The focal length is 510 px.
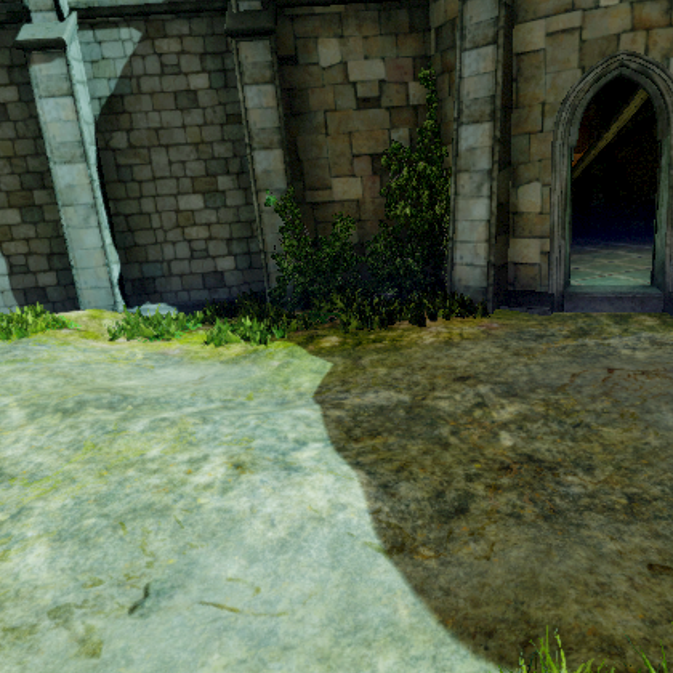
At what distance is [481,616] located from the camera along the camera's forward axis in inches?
106

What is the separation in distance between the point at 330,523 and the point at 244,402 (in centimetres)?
270

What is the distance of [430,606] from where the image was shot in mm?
2814

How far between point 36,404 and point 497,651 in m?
5.12

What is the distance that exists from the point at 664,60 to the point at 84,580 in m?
9.38

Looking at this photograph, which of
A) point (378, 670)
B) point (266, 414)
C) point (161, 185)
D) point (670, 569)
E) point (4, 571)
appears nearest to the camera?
point (378, 670)

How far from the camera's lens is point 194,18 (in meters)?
9.90

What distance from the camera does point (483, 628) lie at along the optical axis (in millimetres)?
2630

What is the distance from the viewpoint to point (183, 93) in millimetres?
10192

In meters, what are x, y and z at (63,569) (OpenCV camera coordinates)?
(-1.53, 1.33, 3.18)

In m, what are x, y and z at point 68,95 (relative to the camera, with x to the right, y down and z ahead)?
(-4.74, -4.35, 9.80)

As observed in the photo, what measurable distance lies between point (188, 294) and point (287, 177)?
3.21 metres

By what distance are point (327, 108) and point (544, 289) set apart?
549 cm

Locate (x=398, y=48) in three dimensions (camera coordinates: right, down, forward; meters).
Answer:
(1.24, -5.62, 9.80)

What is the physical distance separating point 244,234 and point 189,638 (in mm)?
8780

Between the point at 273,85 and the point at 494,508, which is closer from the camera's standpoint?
the point at 494,508

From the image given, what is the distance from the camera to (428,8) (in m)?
9.62

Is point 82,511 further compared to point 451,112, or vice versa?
point 451,112

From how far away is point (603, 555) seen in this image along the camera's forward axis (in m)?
2.98

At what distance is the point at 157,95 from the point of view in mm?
10231

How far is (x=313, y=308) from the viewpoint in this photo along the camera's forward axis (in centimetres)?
1048

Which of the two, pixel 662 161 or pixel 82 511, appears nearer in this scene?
pixel 82 511

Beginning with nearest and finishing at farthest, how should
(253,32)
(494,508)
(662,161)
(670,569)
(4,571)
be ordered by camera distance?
(670,569)
(4,571)
(494,508)
(662,161)
(253,32)
